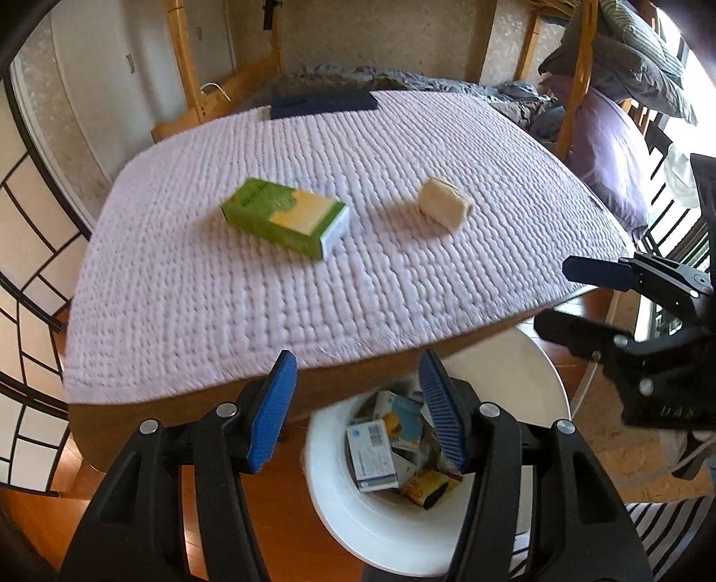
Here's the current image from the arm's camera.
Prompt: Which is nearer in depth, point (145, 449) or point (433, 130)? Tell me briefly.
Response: The nearer one is point (145, 449).

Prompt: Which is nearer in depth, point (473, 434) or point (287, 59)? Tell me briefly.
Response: The nearer one is point (473, 434).

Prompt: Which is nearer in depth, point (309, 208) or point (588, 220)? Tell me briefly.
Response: The nearer one is point (309, 208).

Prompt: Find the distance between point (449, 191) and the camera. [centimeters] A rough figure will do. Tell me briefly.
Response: Looks like 19 centimetres.

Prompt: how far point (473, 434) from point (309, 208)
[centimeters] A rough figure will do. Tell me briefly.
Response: About 17 centimetres.

